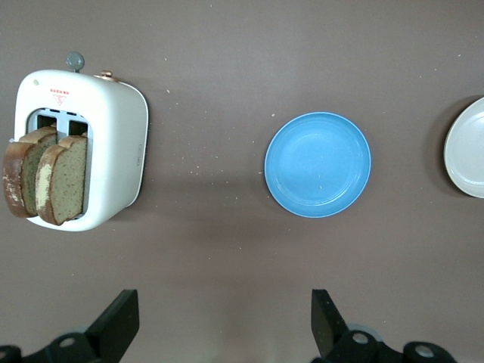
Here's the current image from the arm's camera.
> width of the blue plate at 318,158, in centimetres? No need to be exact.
My estimate is 20 centimetres.
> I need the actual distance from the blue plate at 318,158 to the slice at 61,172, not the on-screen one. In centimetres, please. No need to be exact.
Estimated: 42 centimetres.
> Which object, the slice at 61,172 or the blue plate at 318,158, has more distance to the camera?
I'd go with the blue plate.
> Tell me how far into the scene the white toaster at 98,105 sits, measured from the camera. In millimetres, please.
Approximately 383 millimetres.
